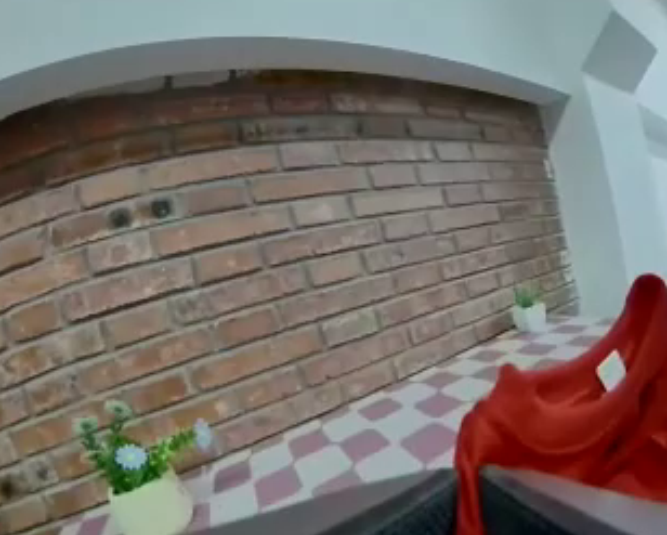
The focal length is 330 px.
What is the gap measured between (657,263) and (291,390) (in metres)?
1.22

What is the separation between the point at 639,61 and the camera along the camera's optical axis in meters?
0.73

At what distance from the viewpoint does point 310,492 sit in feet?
1.24

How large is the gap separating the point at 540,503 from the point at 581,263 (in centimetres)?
108.8

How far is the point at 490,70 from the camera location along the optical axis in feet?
2.23

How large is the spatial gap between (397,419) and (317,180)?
47.6 cm

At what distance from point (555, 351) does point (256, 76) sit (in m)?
0.82

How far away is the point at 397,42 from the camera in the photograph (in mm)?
605

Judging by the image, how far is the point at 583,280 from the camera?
856 millimetres

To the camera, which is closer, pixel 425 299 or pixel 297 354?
pixel 297 354

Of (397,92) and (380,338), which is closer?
(380,338)

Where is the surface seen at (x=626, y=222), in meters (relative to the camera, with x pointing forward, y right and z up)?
(0.727, 0.860, 0.175)

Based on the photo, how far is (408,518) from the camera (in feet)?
0.23

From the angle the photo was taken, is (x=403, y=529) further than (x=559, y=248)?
No

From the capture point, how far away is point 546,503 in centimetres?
5.8

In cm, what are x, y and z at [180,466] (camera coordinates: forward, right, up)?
(54.2, -29.5, -33.3)

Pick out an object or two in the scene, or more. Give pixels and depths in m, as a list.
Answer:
- checkered table (336, 440): 0.501 m

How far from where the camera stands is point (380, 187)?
0.72 m
